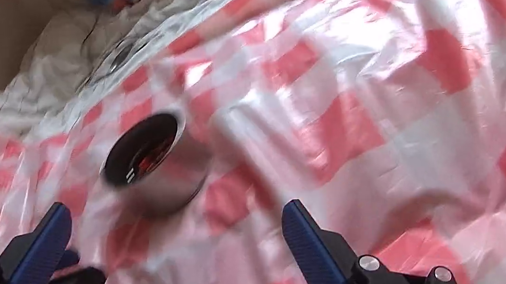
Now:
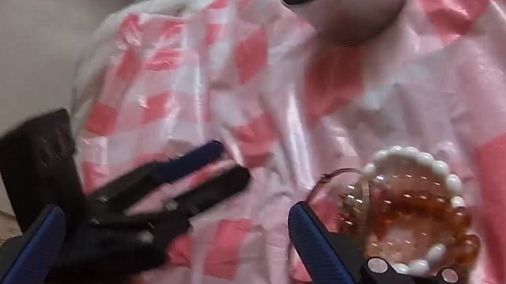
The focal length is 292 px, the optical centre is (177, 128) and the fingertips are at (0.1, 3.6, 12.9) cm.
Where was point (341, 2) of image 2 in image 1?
[144, 192]
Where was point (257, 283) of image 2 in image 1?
out of view
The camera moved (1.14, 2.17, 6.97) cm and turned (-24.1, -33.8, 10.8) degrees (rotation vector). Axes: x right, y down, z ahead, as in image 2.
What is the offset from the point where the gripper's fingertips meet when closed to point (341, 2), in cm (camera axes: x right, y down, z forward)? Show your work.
Match in image 1: (144, 192)
Lens distortion: too large to triangulate
Depth ~ 14.3 cm
Right of the camera ~ 9.9 cm
Down from the camera ~ -7.6 cm
From the fingertips = (right, down, depth) - fingertips = (9.9, -7.6, 14.3) - (0.1, 3.6, 12.9) = (9.8, -11.2, 1.4) cm
Is that point where the fingertips would close? no
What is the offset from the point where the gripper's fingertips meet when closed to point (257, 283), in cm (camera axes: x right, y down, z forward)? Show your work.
Match in image 1: out of view, so can't triangulate
Depth ~ 16.1 cm
Right of the camera ~ 5.1 cm
Down from the camera ~ 9.8 cm
From the fingertips = (right, down, depth) - fingertips = (5.1, 9.8, 16.1) - (0.1, 3.6, 12.9) = (5.0, 6.2, 3.2) cm
Is that point where the fingertips would close? no
